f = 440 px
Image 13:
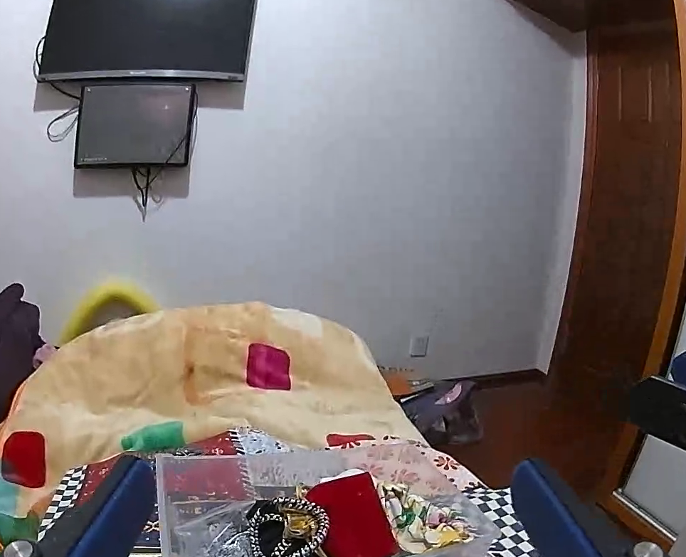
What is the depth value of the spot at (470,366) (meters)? The spot at (470,366) sits about 2.11 m away.
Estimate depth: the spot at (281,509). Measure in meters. It's roughly 0.28 m from the lens.
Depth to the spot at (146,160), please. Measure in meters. Maybe 1.29 m.
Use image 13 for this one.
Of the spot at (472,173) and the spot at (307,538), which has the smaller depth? The spot at (307,538) is closest.
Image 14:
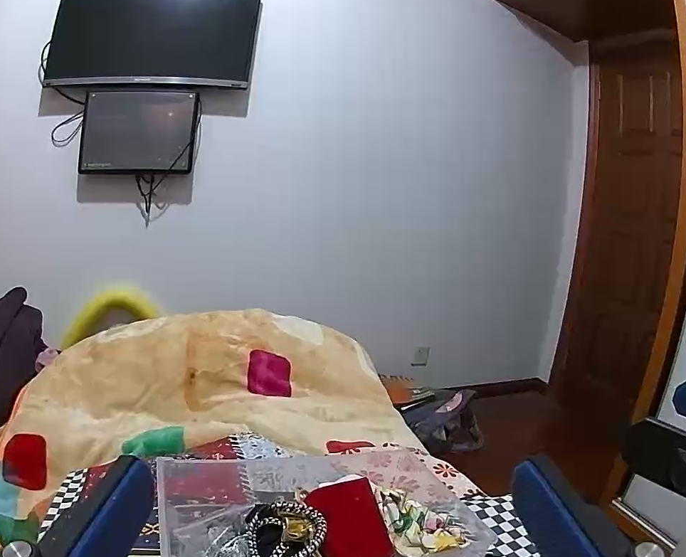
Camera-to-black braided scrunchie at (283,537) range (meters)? 0.27 m or so.
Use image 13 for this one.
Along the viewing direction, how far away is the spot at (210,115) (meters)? Roughly 1.41 m.
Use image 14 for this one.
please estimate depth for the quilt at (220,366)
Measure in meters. Approximately 0.74 m.
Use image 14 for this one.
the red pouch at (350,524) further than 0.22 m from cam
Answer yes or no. Yes
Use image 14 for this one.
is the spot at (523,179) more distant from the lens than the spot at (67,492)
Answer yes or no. Yes
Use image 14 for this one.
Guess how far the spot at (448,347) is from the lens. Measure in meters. About 2.00 m from the camera.
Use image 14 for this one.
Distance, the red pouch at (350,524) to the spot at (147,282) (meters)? My estimate is 1.36 m.
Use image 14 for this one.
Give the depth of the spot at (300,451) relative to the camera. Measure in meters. Depth: 0.62 m.
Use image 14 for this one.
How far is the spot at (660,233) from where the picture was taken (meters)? Roughly 1.60 m from the viewpoint.
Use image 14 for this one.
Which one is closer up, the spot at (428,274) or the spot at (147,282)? The spot at (147,282), I think.
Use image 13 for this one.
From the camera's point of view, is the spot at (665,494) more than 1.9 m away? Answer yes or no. No
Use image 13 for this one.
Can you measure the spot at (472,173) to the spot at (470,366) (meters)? Somewhere around 0.95 m.
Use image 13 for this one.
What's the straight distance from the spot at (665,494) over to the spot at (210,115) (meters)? 1.95 m
